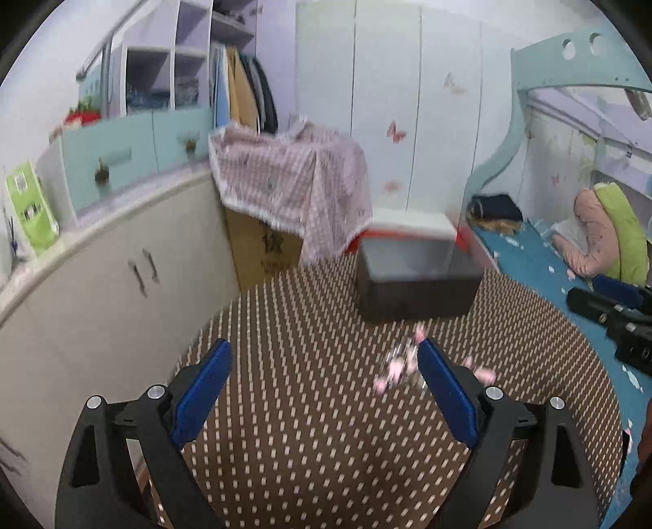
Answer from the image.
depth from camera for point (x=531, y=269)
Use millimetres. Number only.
911
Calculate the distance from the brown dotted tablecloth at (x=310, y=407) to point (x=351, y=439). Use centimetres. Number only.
4.8
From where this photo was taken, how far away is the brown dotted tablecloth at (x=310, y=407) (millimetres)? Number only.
205
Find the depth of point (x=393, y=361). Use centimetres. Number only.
24.1
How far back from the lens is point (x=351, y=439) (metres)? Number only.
0.177
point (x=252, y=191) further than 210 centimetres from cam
No.
